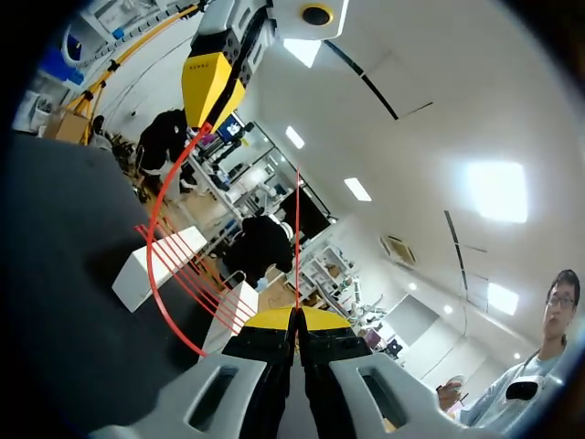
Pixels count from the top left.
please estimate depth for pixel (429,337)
3.69 m
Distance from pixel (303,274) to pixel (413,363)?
4.00 m
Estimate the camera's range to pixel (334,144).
3.34 m
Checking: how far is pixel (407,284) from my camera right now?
4.83 m
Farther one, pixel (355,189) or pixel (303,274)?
pixel (303,274)
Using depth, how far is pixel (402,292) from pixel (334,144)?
5.25 m
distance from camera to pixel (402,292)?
5.55 m
